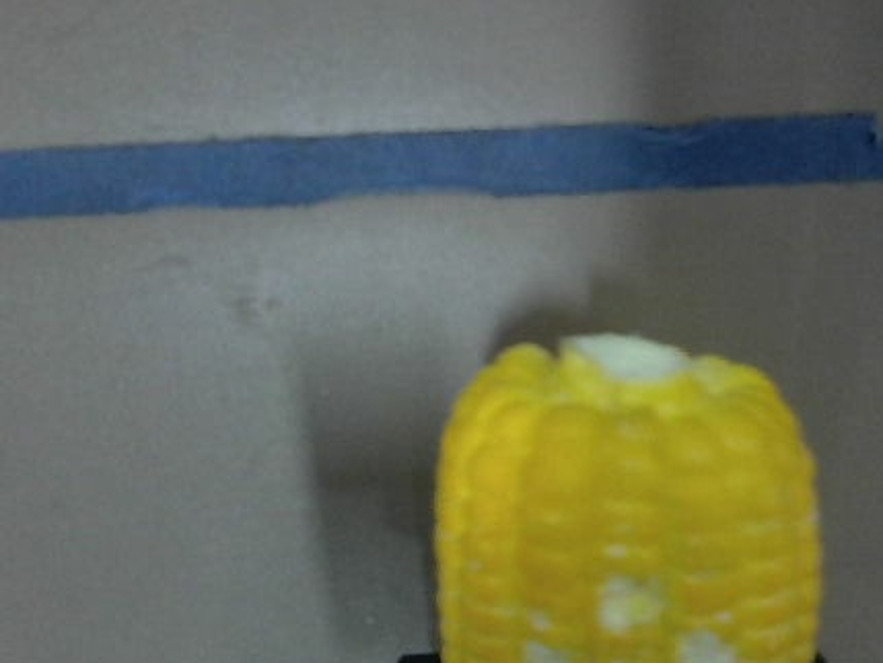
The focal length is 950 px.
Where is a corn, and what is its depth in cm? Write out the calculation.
Position in the image: (630, 534)
Endpoints: (439, 595), (818, 595)
Apparent size = 818 - 439 = 379 px
Actual size: about 4.8 cm
Depth = focal length * actual size / apparent size = 950 * 4.8 / 379 = 12.0 cm
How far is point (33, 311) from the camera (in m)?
0.152
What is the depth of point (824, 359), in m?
0.155
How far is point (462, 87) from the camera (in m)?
0.143
